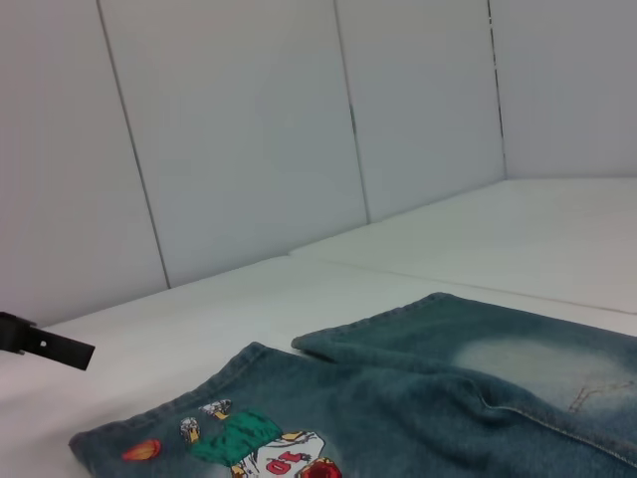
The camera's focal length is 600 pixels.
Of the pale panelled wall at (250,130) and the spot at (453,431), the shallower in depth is the spot at (453,431).
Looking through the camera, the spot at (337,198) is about 1079 millimetres away.
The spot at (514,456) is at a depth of 327 millimetres.
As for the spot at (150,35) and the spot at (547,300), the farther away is the spot at (150,35).
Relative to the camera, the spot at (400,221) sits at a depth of 1098 millimetres.
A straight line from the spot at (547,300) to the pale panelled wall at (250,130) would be 557 millimetres long.
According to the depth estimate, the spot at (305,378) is 507 millimetres from the camera.
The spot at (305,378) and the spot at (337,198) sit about 605 millimetres from each other.
